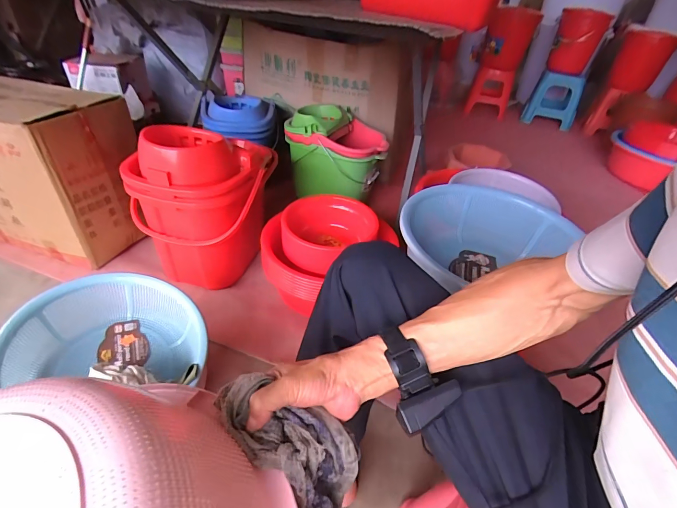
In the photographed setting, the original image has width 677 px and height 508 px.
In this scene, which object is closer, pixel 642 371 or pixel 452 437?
pixel 642 371

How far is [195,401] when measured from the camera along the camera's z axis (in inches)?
14.94

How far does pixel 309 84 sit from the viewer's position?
138.1 cm

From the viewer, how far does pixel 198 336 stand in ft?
2.238

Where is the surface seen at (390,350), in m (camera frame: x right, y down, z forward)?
(0.053, 0.099, 0.367)

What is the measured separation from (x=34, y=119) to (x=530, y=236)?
117.1 cm

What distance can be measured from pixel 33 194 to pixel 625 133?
2.471 m

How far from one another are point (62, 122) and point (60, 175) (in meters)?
0.121

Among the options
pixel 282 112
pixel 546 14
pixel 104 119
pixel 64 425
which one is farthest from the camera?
pixel 546 14

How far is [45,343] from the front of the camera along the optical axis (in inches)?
26.15

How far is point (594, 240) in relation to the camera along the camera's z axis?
1.019 ft

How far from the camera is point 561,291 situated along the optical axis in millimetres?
345

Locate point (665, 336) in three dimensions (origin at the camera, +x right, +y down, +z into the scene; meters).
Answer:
(0.225, 0.057, 0.243)

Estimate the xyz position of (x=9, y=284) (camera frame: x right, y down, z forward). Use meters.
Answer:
(-0.863, 0.080, 0.951)

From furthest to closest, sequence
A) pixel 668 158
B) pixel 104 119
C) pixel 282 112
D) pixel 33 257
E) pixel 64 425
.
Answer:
pixel 668 158, pixel 282 112, pixel 33 257, pixel 104 119, pixel 64 425

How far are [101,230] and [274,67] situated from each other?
774 mm

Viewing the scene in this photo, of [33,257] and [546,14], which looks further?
[546,14]

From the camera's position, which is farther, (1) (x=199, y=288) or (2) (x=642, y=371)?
(1) (x=199, y=288)

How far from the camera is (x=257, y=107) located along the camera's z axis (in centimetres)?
131.1

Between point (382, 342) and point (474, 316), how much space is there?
3.86 inches

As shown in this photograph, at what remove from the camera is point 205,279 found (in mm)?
976

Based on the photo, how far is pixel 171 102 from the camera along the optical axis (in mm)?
1757

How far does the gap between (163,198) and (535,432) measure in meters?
0.798
